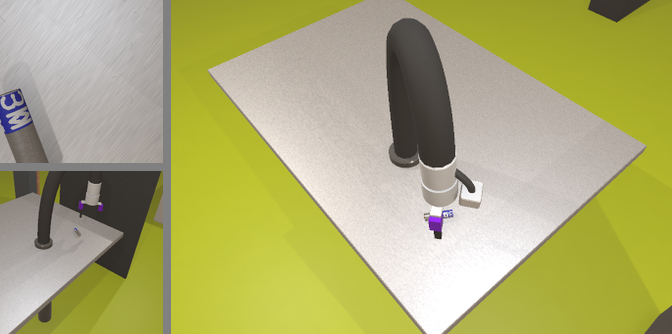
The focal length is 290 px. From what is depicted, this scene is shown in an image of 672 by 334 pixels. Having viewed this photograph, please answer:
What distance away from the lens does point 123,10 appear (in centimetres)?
18.3

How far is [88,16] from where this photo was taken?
18.7cm

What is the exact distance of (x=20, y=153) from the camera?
18.8 cm

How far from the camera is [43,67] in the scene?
0.196 metres

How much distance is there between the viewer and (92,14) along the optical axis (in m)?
0.186
